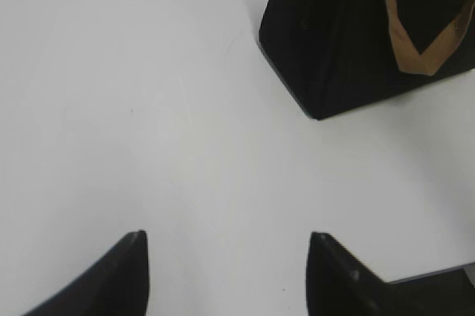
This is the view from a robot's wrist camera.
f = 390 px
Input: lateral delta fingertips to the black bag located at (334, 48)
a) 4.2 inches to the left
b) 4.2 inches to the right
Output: b
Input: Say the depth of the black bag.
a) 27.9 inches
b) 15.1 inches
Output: b
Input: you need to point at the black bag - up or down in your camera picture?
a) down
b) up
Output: b
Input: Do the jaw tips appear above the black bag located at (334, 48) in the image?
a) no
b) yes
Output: a
